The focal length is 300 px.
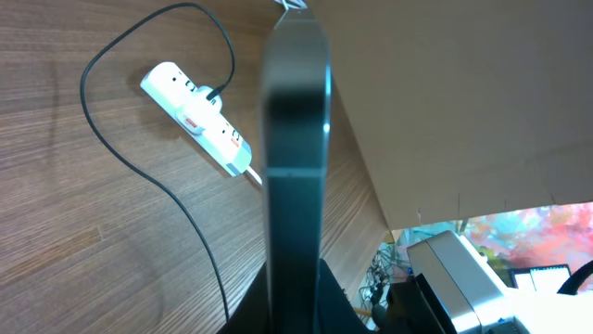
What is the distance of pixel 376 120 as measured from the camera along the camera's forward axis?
891mm

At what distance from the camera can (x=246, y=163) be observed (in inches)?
20.39

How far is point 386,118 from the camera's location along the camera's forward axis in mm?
872

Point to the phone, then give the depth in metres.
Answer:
[296,139], 0.048 metres

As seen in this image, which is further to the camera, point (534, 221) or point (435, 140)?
point (534, 221)

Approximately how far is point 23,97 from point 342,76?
2.458 feet

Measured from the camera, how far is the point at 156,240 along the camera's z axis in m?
0.390

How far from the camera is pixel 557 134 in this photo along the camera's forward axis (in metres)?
0.685

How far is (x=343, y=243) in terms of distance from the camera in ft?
2.446

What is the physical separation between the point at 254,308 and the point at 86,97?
16.14 inches

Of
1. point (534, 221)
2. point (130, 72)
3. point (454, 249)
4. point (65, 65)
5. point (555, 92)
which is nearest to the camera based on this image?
point (454, 249)

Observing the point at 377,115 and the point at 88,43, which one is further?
the point at 377,115

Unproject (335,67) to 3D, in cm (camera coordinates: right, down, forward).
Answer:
(11.5, -30.2, 90.2)

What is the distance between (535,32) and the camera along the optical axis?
645 millimetres

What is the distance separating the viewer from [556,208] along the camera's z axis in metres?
1.890

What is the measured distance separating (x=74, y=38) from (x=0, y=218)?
228mm

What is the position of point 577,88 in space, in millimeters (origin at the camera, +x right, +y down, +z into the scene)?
(604, -171, 641)

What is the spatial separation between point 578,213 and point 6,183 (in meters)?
2.572
